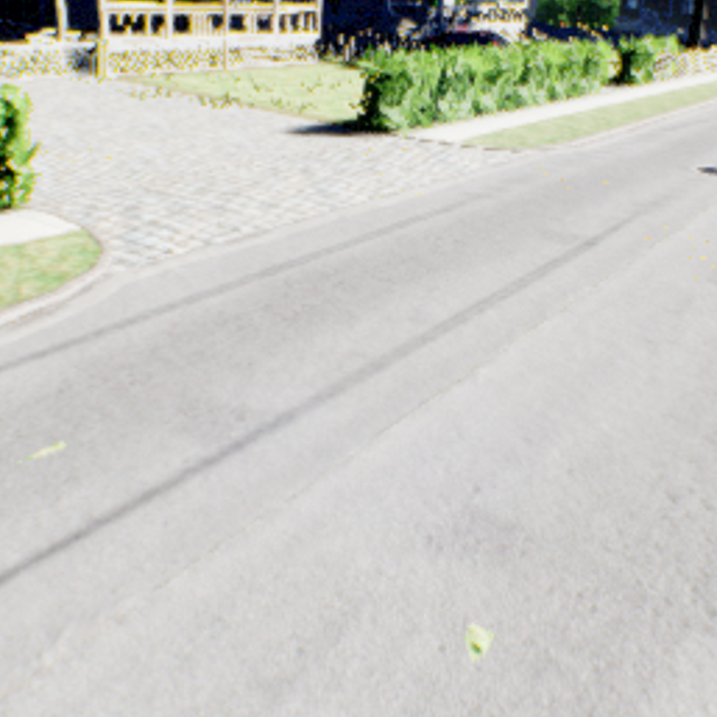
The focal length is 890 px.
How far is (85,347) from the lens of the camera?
957cm

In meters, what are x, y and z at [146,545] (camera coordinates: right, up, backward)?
(-1.46, -1.28, -6.63)

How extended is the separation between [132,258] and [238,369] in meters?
3.63

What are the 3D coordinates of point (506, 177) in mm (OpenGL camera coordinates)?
(3097, 3798, -18023)

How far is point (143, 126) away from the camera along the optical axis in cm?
2020

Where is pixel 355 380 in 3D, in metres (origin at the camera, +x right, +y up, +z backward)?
(0.00, -0.19, -9.13)

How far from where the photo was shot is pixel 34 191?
14.8 metres

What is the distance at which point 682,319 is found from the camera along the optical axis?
1122 centimetres

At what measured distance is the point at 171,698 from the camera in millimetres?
5379

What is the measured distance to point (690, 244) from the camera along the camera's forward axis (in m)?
14.5

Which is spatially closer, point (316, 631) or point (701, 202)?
point (316, 631)

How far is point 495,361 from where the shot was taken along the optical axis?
9742mm

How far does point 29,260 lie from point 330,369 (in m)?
4.57

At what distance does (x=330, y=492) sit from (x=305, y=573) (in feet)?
3.32

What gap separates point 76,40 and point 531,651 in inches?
990

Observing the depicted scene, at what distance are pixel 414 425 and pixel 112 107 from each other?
1666cm

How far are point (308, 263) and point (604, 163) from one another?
1070cm

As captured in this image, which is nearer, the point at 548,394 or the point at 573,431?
the point at 573,431

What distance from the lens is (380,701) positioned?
5399 mm

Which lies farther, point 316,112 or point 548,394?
point 316,112

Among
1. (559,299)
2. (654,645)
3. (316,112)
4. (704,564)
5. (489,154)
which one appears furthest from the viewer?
(316,112)

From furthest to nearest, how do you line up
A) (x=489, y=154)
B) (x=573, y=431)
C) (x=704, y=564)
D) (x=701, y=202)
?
(x=489, y=154)
(x=701, y=202)
(x=573, y=431)
(x=704, y=564)

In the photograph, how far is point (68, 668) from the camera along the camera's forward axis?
557 cm
